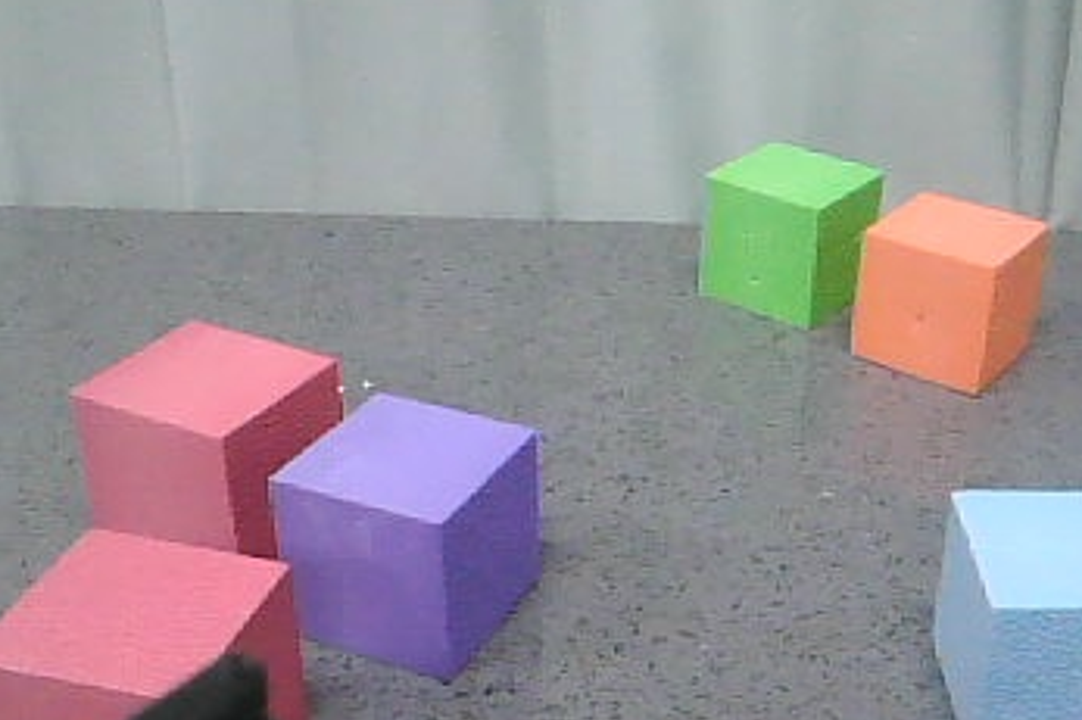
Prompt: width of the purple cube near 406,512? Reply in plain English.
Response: The physical width of the purple cube near 406,512 comes out to 90 mm.

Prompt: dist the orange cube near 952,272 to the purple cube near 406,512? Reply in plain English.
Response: The vector from the orange cube near 952,272 to the purple cube near 406,512 has a length of 272 mm.

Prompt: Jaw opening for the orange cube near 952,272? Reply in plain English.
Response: The real-world width of the orange cube near 952,272 is close to 79 mm.

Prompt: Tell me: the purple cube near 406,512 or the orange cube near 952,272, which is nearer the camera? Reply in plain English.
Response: Measured from the camera, the closer of the purple cube near 406,512 and the orange cube near 952,272 is the purple cube.

